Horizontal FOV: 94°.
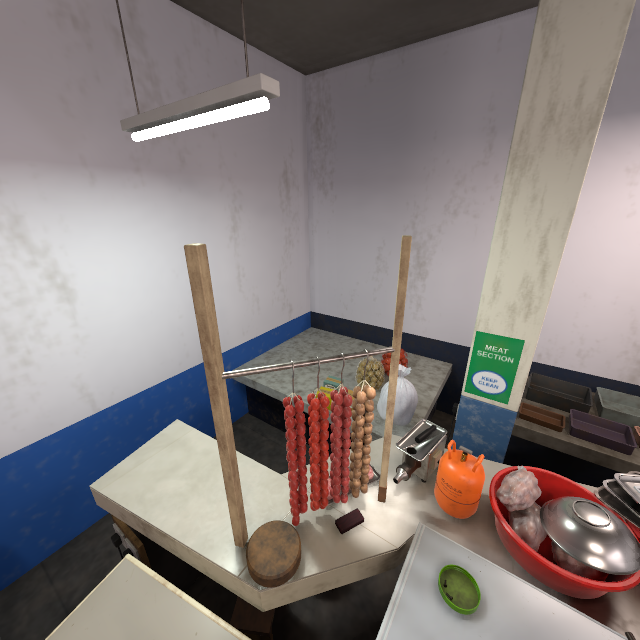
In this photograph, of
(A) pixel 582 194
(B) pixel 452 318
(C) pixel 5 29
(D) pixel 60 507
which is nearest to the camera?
(C) pixel 5 29

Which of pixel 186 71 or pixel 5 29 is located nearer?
pixel 5 29

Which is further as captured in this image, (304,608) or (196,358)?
(196,358)

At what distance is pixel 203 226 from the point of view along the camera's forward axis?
1.91 metres

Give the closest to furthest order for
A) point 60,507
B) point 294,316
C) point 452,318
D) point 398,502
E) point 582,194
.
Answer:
point 398,502 → point 60,507 → point 582,194 → point 452,318 → point 294,316

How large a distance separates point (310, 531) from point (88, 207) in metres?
1.67

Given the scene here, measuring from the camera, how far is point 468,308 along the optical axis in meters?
2.23

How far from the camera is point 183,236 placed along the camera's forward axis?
71.52 inches

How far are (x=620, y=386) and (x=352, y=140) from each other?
8.259 ft

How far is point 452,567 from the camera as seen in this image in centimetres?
70.1

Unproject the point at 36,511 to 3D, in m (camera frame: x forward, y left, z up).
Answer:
(1.472, 1.416, -0.956)

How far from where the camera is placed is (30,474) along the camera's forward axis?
1.42 metres

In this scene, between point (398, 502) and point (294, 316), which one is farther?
point (294, 316)

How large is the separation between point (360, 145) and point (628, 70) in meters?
1.49

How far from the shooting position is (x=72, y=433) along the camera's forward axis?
1.53m

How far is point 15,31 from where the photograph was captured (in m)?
1.11

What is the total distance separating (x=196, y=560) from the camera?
858 mm

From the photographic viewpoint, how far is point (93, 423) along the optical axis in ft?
5.27

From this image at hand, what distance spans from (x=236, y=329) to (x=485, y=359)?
1.74 metres

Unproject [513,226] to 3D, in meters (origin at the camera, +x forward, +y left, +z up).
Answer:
(1.050, -0.690, 0.333)

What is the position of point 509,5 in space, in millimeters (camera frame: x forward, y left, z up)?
(1568, -1008, 1673)

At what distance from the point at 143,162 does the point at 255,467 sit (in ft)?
5.29

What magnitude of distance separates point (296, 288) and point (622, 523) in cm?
247.2
